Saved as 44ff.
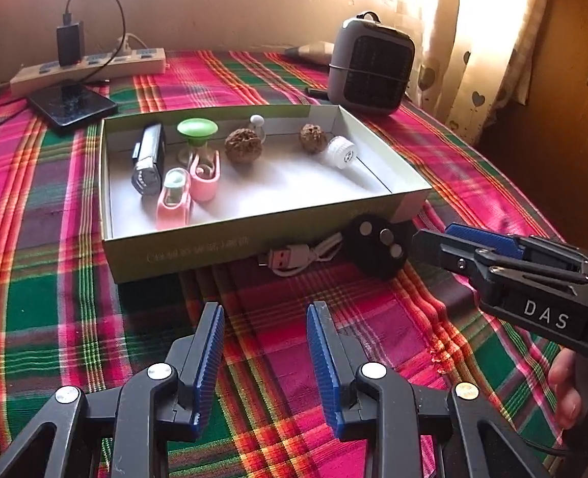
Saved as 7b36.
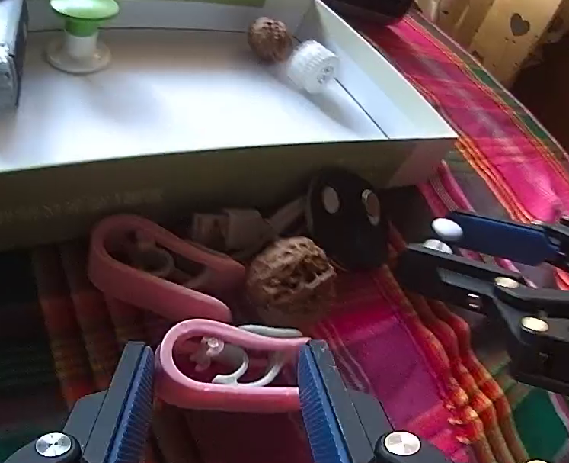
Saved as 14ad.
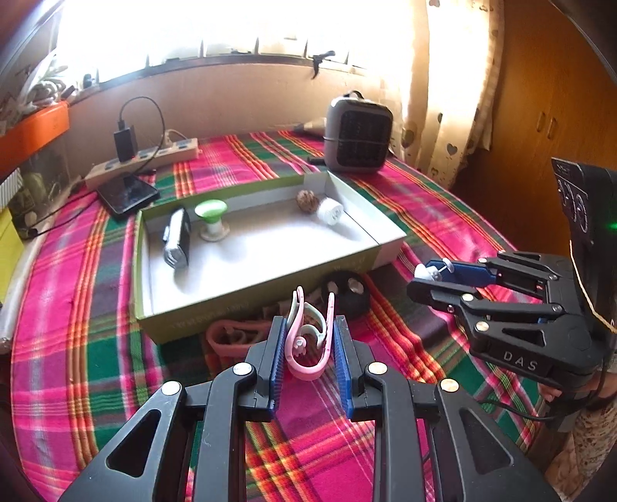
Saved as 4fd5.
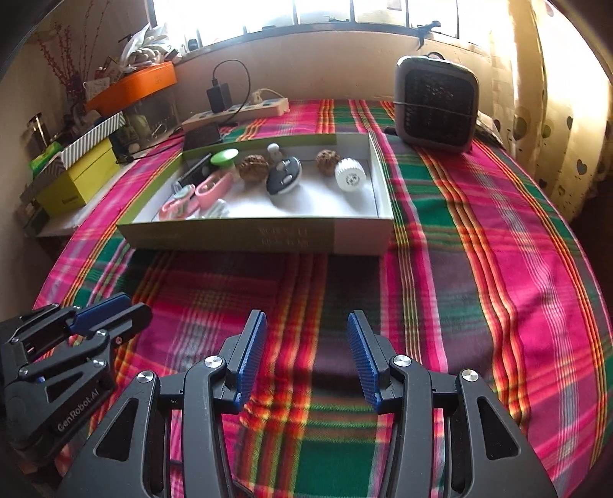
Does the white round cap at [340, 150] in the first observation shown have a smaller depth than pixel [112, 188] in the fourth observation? yep
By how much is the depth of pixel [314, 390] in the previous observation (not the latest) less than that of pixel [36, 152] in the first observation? 0.072 meters
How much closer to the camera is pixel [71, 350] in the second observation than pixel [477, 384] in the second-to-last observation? 0.023 meters
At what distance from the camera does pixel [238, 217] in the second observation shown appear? 0.161 meters
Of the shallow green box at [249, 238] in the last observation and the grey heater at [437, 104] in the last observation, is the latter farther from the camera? yep
